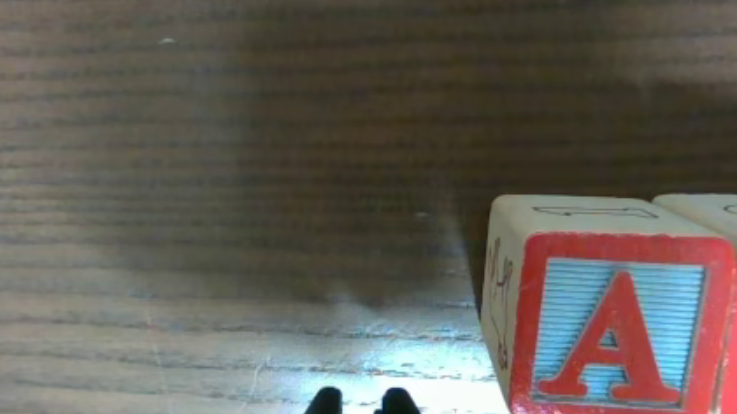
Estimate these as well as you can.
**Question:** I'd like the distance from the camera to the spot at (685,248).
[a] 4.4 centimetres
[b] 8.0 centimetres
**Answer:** b

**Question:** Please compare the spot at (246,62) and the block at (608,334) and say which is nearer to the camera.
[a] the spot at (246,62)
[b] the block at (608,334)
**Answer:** b

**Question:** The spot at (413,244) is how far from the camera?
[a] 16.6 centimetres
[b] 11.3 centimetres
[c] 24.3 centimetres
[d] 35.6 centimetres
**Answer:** b

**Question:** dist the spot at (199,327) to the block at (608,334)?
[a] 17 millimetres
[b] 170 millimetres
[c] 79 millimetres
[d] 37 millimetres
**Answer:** c

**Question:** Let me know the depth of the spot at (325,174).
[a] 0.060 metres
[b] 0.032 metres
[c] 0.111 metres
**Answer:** c

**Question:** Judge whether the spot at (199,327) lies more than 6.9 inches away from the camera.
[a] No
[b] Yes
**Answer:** a

